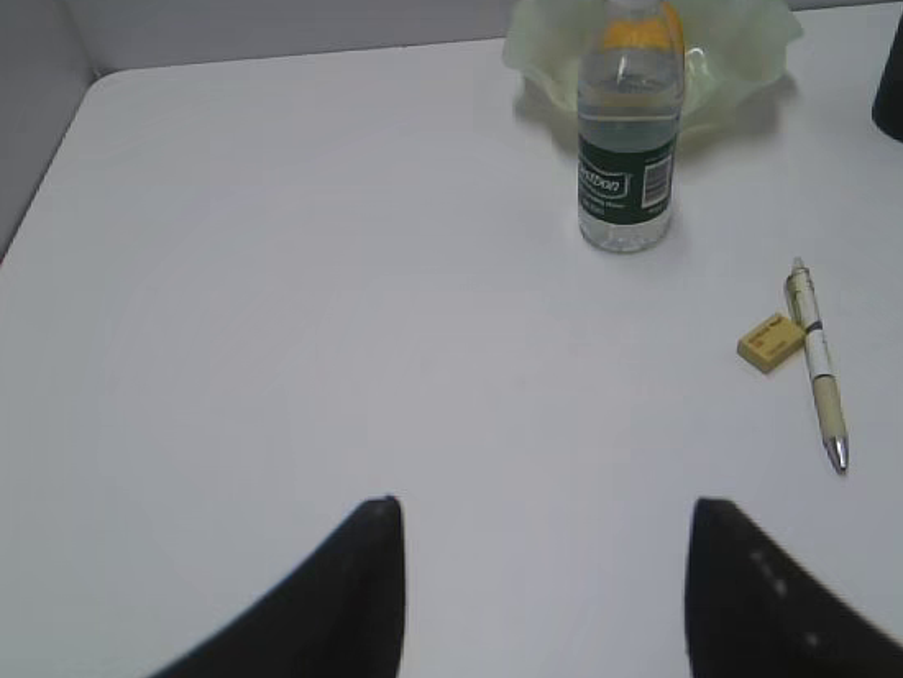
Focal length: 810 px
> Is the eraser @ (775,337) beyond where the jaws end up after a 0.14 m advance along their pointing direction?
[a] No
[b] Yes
b
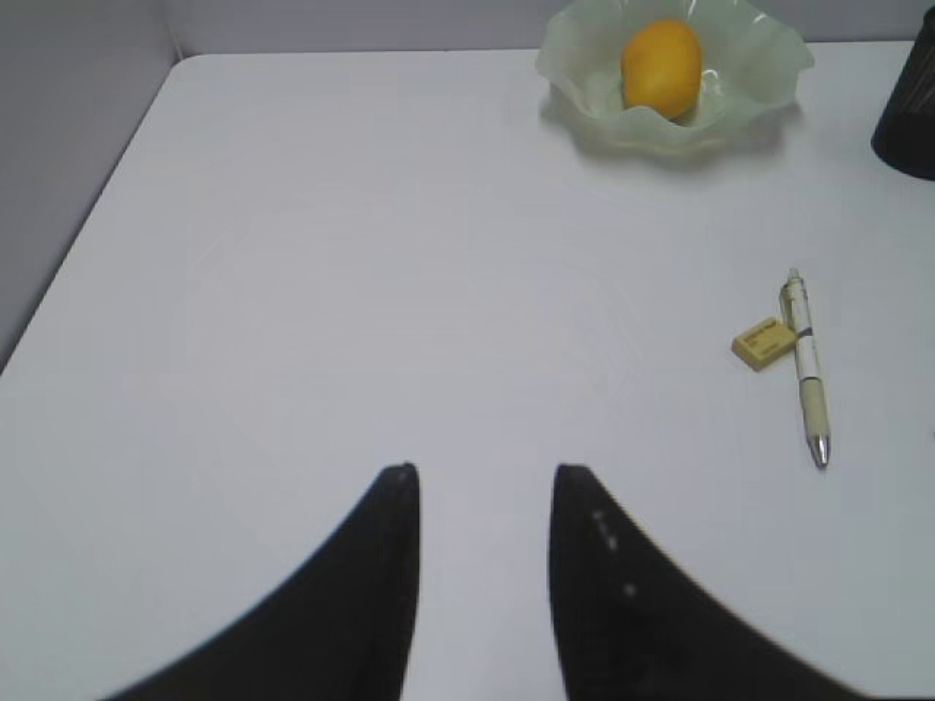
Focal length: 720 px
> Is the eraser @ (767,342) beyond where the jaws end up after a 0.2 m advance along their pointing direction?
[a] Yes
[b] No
a
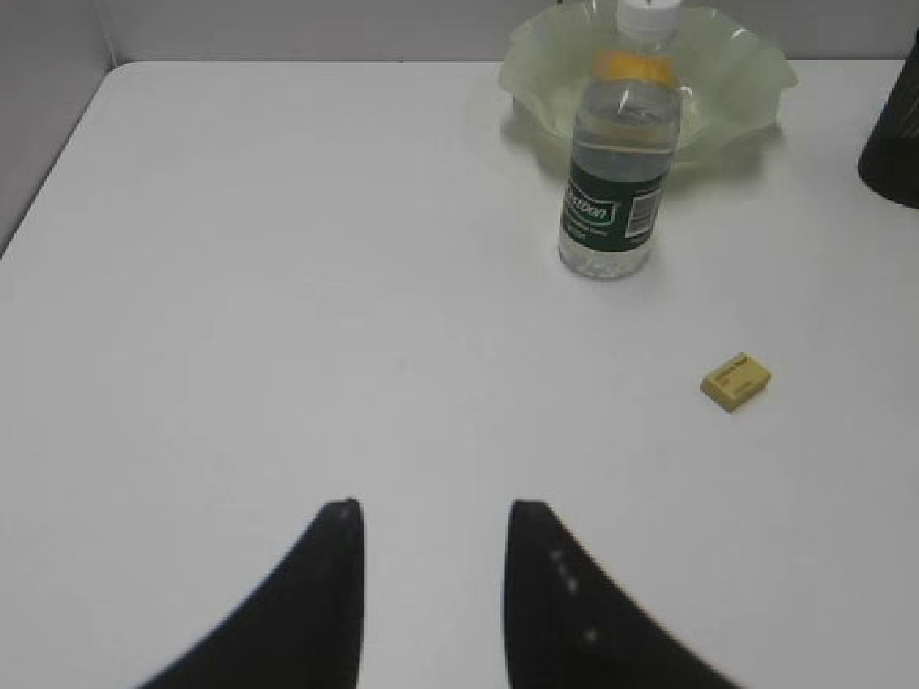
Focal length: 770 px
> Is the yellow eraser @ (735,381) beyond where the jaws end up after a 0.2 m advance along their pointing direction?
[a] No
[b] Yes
b
